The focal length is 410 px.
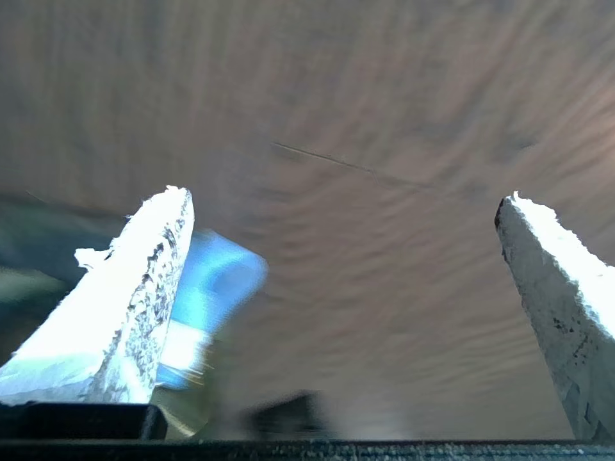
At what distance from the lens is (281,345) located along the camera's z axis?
31.4 centimetres

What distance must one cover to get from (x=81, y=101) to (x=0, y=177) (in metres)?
0.074

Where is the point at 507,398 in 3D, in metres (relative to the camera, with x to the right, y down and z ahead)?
(0.173, 0.146, 0.355)

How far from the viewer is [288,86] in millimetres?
206

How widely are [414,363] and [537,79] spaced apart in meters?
0.221

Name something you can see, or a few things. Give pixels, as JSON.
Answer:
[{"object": "blurred pale blue-white tag", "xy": [208, 301]}]

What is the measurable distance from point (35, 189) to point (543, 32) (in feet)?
0.921

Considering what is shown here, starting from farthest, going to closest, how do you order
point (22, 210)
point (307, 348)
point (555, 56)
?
point (307, 348)
point (22, 210)
point (555, 56)

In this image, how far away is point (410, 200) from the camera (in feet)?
0.795

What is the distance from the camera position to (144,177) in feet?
0.775

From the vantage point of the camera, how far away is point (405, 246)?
26.1cm

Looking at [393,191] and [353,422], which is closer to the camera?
[393,191]

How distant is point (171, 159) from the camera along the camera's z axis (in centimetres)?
22.9

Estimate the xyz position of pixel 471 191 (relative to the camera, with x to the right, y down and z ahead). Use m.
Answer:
(0.095, -0.022, 0.239)

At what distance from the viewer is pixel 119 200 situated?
245 millimetres

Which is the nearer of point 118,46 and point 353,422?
point 118,46

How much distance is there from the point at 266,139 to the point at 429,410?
283 millimetres

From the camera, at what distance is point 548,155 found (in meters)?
0.226
